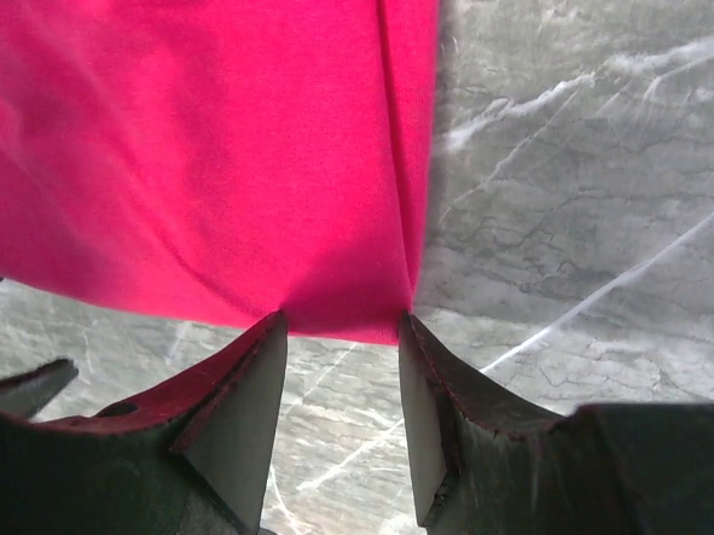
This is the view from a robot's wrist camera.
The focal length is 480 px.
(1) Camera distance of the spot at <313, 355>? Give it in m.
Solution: ~0.198 metres
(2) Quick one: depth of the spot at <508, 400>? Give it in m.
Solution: ~0.081 metres
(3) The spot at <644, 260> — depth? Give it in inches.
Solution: ~4.8 inches
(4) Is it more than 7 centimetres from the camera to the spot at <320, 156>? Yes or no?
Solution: yes
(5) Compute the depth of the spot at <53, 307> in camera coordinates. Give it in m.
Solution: ~0.253 metres
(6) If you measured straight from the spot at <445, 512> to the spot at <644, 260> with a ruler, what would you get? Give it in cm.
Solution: ~8.6 centimetres
